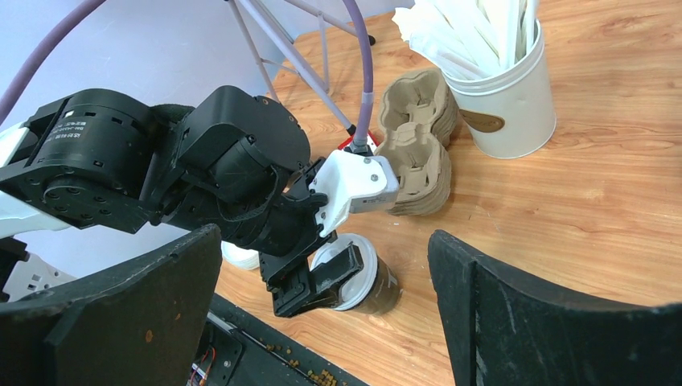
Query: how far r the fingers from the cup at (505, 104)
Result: 31.7 cm
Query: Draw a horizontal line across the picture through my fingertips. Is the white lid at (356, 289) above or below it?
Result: below
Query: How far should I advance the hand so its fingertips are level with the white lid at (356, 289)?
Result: 7.4 cm
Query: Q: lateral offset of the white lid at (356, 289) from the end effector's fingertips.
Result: 2.6 cm to the right
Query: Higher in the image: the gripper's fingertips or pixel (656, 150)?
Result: pixel (656, 150)
